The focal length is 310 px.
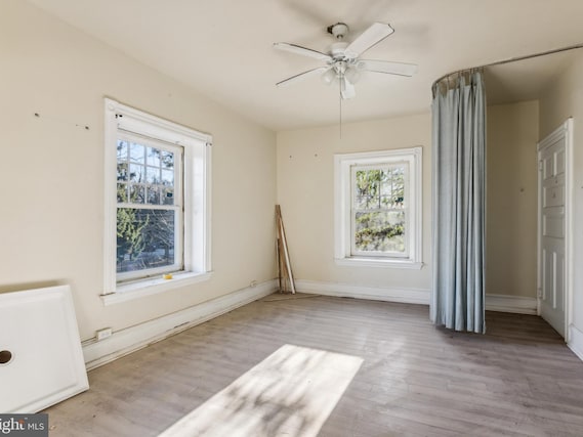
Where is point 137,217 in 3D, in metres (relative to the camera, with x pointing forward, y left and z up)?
(3.19, 1.51, 0.01)

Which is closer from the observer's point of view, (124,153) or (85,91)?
(85,91)

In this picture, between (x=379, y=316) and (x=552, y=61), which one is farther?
(x=379, y=316)

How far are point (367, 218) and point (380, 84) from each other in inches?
80.0

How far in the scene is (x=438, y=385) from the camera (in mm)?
2153

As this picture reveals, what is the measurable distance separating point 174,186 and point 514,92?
4036 mm

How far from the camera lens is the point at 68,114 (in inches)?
95.2

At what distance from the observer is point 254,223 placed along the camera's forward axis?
4.66 metres

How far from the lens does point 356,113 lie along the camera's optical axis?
422 cm

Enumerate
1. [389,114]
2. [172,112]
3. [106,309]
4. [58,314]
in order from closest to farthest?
[58,314]
[106,309]
[172,112]
[389,114]

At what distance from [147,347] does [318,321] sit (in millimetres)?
1737

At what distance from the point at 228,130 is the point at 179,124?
2.83ft

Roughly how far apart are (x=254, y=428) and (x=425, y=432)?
937 mm

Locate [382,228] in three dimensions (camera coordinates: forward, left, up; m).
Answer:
(4.65, -1.37, -0.15)

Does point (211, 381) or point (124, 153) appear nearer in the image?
point (211, 381)

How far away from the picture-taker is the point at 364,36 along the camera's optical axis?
201cm

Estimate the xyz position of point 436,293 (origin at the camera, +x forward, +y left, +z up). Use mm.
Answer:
(3195, -1511, -774)

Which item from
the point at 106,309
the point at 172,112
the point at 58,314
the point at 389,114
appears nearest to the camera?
the point at 58,314

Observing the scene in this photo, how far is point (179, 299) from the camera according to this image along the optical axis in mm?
3375

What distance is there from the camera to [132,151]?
3.15 metres

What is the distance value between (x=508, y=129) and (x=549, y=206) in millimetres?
1111

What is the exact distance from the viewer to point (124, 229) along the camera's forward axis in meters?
3.06

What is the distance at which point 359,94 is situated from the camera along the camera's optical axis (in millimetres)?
3597
